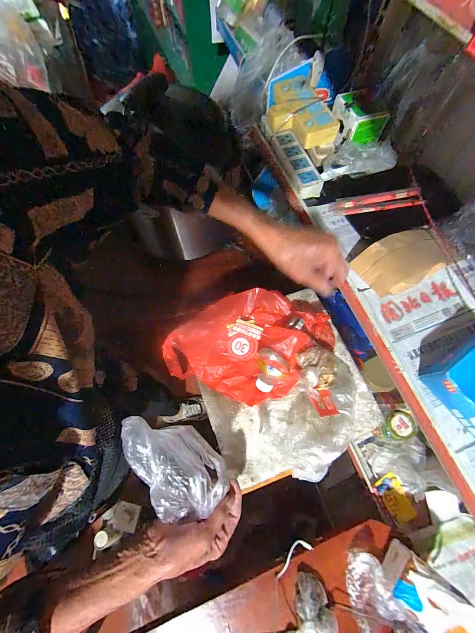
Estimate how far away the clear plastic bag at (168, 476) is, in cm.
33.0
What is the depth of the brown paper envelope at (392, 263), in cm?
45.0
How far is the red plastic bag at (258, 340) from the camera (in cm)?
47.6
